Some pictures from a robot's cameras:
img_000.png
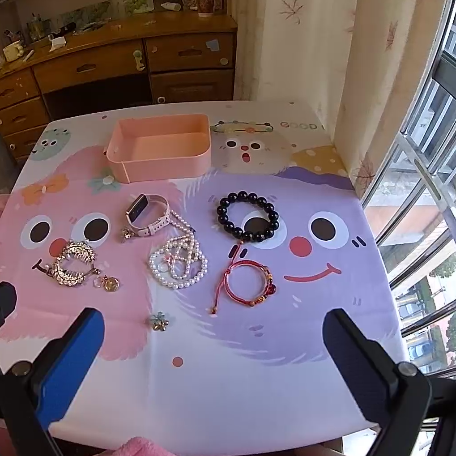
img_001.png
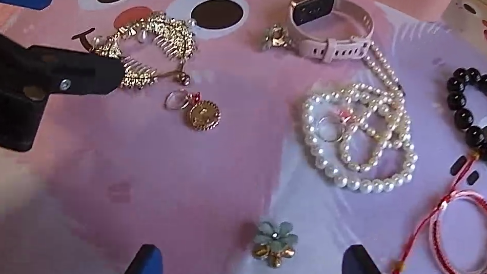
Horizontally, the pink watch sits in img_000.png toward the left.
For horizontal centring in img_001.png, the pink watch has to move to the left.
